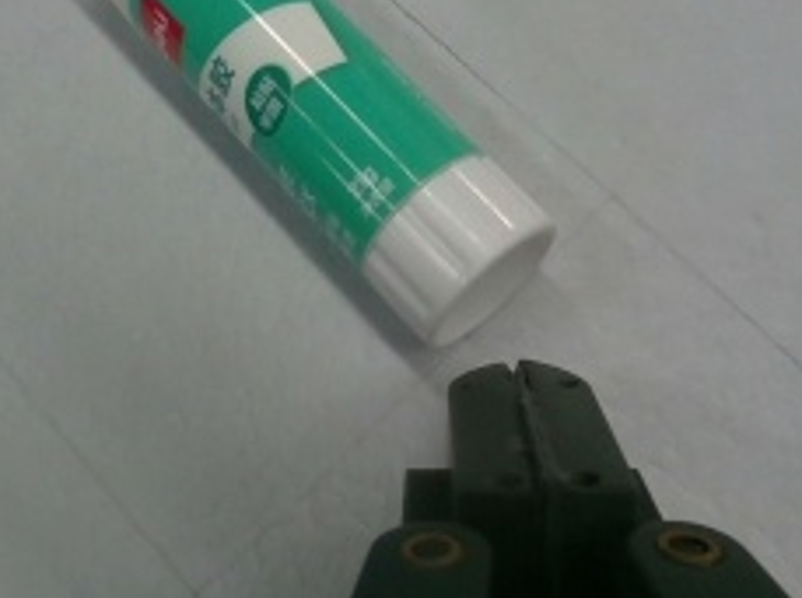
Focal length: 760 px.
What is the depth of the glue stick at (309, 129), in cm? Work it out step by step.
Actual span: about 2.3 cm
Endpoints: (267, 168), (386, 60)
Span in the image = sqrt((386 - 267)^2 + (168 - 60)^2) = 161 px
Distance from the camera = focal length * actual span / span in the image = 760 * 2.3 / 161 = 10.9 cm
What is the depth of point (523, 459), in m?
0.08
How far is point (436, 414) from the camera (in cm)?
12.1
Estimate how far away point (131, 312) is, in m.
0.13
